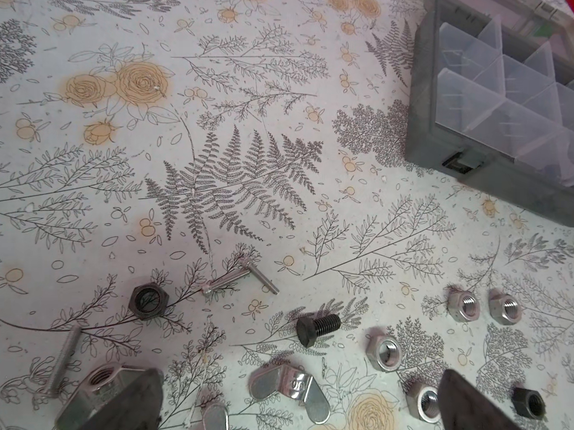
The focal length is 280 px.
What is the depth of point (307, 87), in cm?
28.6
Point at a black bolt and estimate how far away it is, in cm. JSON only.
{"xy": [312, 329], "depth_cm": 19.8}
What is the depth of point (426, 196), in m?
0.28
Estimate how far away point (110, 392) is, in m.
0.16
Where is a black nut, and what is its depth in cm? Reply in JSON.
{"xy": [527, 402], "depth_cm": 23.7}
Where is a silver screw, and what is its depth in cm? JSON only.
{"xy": [59, 367], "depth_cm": 16.4}
